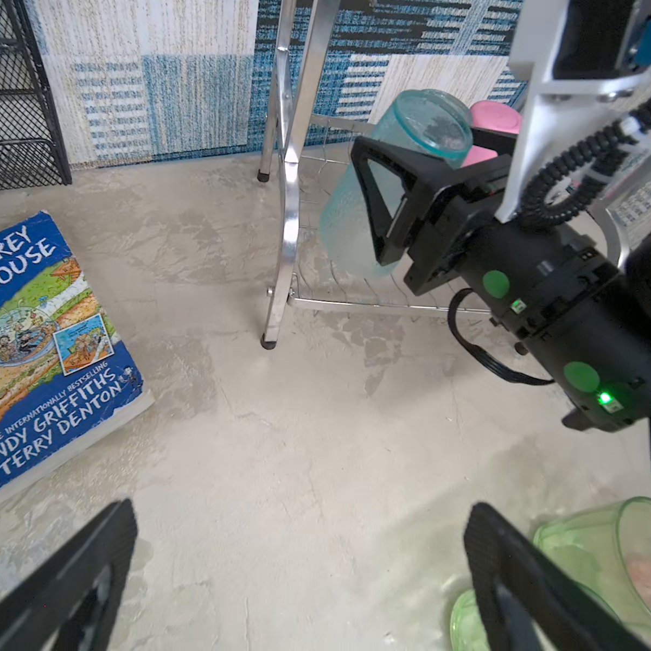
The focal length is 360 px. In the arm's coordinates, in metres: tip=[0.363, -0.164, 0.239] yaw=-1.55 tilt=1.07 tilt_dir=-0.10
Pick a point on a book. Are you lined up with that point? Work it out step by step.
Book: pixel (17, 351)
Spot straight below the gripper: (233, 560)
Gap right in the picture ≈ -0.180 m
Gap up in the picture ≈ 0.130 m
Picture right, in the arm's axes = (cos(yaw), sin(yaw)) = (cos(-1.55), sin(-1.55)) = (0.021, -1.000)
Picture up, in the arm's axes = (-sin(yaw), cos(yaw)) = (1.000, 0.021)
Move = gap right × picture right + gap up × picture up = -0.180 × (0.021, -1.000) + 0.130 × (1.000, 0.021) = (0.126, 0.183) m
Target = tip + move = (0.363, -0.164) + (0.126, 0.183) = (0.489, 0.019) m
Distance to move = √(0.126² + 0.183²) = 0.222 m
Lined up (within 0.02 m)? 0.222 ≥ 0.02, so no
